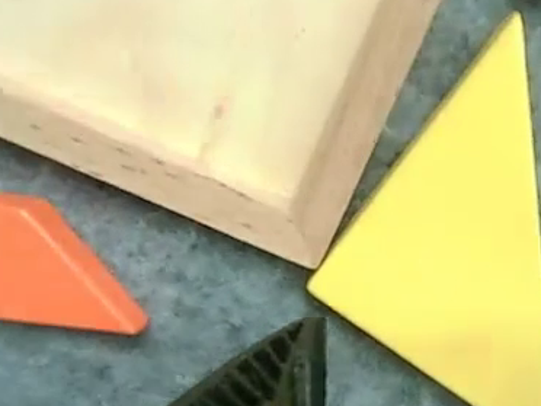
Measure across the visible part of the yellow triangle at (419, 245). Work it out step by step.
Actual size ≈ 4.2 cm
Edges: (332, 252), (539, 236)
Size in the image = √((539 - 332)² + (252 - 236)²) = 208 px
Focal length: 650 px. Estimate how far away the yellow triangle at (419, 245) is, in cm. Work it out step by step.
Distance from the camera = focal length · actual size / size in the image = 650 · 4.2 / 208 = 13.1 cm
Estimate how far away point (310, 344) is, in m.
0.114
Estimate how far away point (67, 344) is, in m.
0.147
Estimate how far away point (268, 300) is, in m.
0.144
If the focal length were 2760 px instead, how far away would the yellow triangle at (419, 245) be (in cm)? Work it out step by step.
Distance from the camera = focal length · actual size / size in the image = 2760 · 4.2 / 208 = 55.7 cm
